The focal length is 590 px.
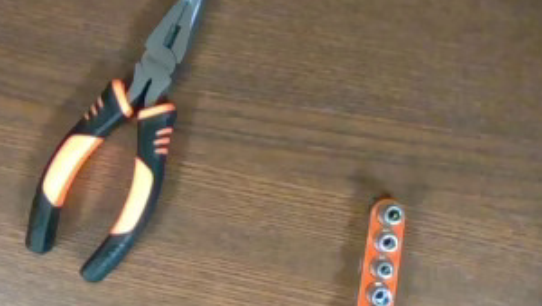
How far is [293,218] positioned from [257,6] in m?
0.104

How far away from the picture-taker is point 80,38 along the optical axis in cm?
28.9

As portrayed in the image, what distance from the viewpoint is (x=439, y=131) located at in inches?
11.36

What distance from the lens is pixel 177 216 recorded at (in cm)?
28.5

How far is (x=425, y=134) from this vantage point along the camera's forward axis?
11.35 inches

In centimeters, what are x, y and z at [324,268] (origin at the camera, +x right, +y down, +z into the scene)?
(2.6, 5.7, 28.5)

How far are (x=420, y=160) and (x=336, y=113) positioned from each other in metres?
0.046

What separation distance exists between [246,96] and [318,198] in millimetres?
60

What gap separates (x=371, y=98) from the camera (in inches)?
11.38

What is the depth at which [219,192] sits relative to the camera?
28.6 cm

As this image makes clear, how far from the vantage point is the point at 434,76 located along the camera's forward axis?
29.0cm

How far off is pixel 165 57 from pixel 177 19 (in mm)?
19

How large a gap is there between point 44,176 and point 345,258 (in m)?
0.148

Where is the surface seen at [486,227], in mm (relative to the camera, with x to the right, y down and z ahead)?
(105, 36, 286)

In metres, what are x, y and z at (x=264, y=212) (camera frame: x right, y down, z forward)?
(-0.003, 0.029, 0.286)

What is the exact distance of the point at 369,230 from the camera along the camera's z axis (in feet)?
0.902

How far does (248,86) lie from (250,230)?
70mm

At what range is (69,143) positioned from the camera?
0.269 metres
